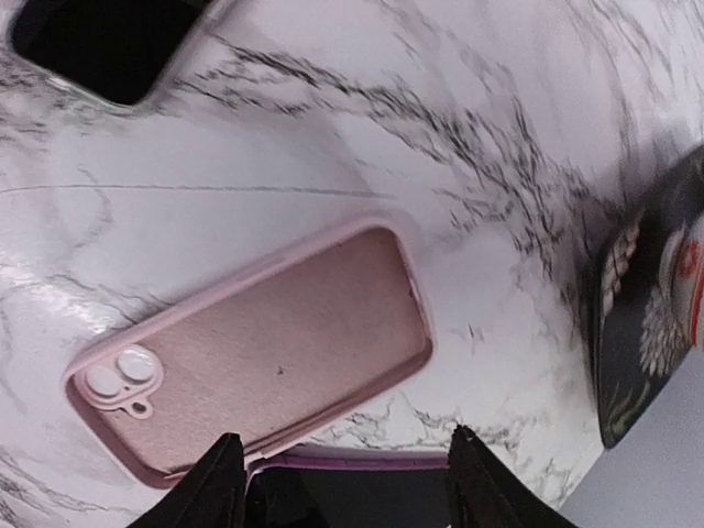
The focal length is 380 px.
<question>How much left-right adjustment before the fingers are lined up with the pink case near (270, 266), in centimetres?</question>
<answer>Roughly 2.8 cm to the left.</answer>
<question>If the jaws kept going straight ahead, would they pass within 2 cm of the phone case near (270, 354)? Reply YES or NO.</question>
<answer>NO</answer>
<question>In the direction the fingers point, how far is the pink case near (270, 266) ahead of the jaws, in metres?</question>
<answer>0.063 m along the approach axis.</answer>
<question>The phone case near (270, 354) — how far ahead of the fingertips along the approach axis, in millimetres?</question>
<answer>The phone case near (270, 354) is 55 mm ahead.</answer>
